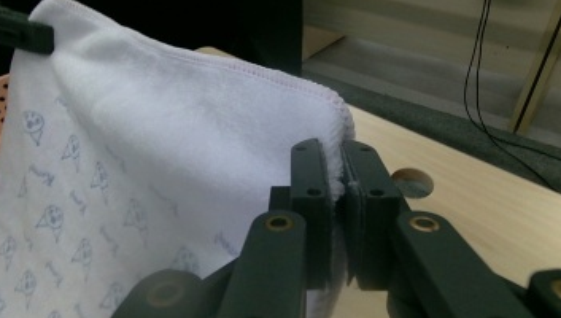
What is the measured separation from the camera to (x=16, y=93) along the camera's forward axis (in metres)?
0.28

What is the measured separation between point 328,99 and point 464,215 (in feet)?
0.99

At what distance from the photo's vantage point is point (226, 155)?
0.475 feet

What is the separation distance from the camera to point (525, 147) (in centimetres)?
129.1

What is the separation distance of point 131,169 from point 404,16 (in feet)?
4.83

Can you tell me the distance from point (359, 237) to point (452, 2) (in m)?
1.45

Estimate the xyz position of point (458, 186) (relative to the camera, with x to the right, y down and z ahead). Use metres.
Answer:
(0.203, 0.032, 0.383)

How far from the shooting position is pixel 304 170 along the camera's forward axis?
0.09 metres

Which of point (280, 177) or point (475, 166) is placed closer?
point (280, 177)

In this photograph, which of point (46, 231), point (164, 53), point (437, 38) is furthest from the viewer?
point (437, 38)

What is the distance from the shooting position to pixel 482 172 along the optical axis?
1.293ft

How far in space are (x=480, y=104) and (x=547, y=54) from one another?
0.37m

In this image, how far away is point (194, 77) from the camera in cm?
17.5

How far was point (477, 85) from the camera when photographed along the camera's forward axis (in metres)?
1.43

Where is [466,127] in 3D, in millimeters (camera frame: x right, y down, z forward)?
(791, -132, 1419)

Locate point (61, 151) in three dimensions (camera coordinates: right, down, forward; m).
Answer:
(-0.146, -0.005, 0.237)

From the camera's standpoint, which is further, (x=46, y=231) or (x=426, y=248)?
(x=46, y=231)

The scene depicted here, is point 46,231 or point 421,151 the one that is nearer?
point 46,231

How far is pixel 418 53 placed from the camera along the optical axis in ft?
4.73

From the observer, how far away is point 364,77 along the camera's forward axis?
5.932ft

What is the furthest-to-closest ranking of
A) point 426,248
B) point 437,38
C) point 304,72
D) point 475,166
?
point 304,72 > point 437,38 > point 475,166 > point 426,248

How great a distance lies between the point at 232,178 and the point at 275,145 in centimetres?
2.2

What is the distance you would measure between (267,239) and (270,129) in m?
0.07
